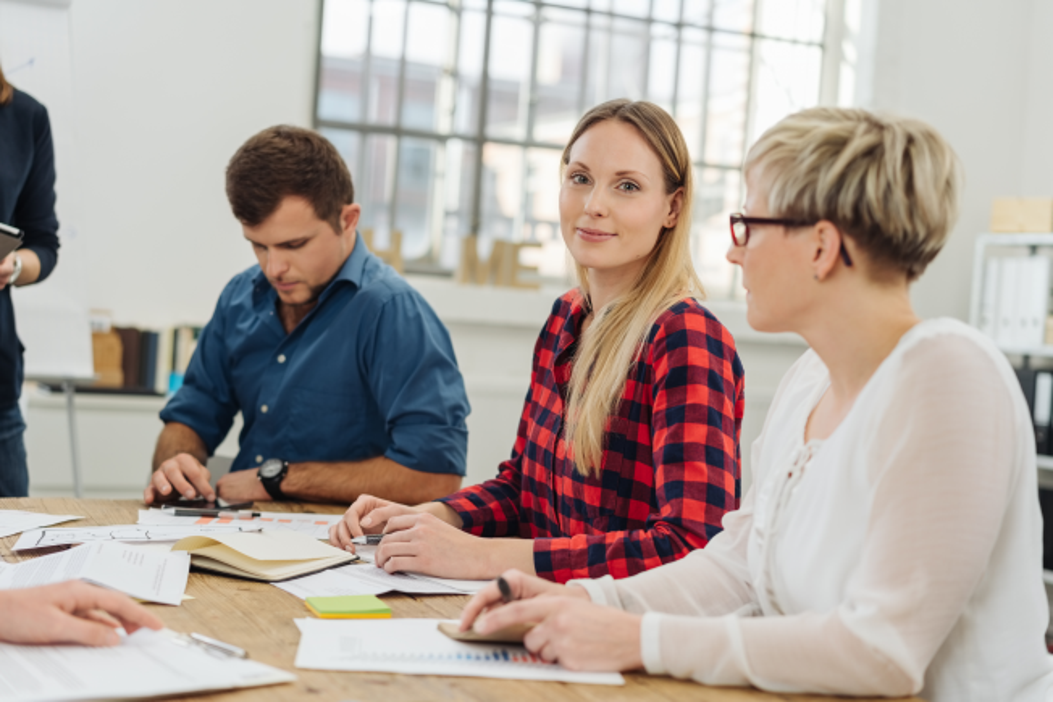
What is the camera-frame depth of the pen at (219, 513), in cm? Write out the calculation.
Opposite edges: (166, 511), (260, 515)
Actual size parallel to the image plane ≈ 16.0 cm
Size in the image = √((260 − 166)² + (515 − 511)²) = 94 px
Focal length ≈ 1000 px
Depth = focal length × actual size / size in the image = 1000 × 16.0 / 94 = 170.2 cm
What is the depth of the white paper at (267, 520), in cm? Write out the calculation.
Opposite edges: (138, 515), (336, 524)
Actual size parallel to the image plane ≈ 32.6 cm
Size in the image = √((336 − 138)² + (524 − 515)²) = 198 px
Depth = focal length × actual size / size in the image = 1000 × 32.6 / 198 = 164.6 cm
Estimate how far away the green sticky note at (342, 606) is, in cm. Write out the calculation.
Opposite edges: (306, 606), (389, 606)
Actual size parallel to the image plane ≈ 9.3 cm
Size in the image = 389 − 306 = 83 px
Depth = focal length × actual size / size in the image = 1000 × 9.3 / 83 = 112.0 cm
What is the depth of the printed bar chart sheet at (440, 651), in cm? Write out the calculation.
Opposite edges: (295, 657), (620, 673)
Actual size parallel to the image plane ≈ 32.3 cm
Size in the image = √((620 − 295)² + (673 − 657)²) = 325 px
Depth = focal length × actual size / size in the image = 1000 × 32.3 / 325 = 99.4 cm
